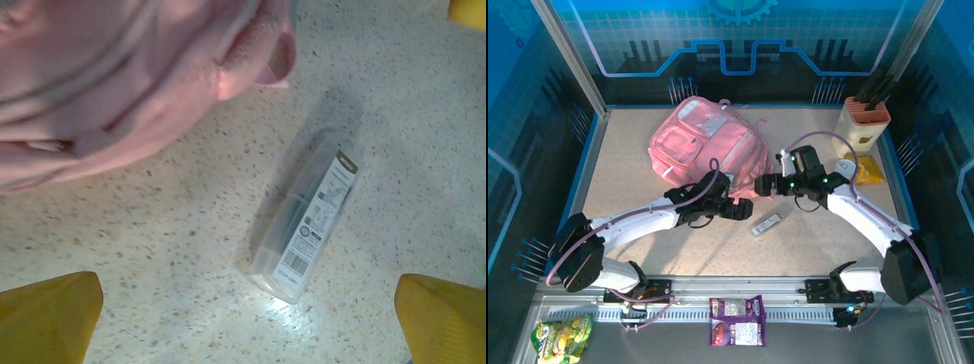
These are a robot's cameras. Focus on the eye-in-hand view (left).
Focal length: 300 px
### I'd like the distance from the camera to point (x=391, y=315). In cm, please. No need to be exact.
26 cm

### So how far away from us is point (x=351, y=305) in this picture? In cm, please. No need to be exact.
24 cm

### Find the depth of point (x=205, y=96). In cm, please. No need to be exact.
16 cm

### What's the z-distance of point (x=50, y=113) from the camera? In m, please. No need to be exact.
0.11 m

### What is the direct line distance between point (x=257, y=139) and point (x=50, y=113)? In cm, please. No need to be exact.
14 cm

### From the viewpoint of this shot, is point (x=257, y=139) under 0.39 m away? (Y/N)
Y

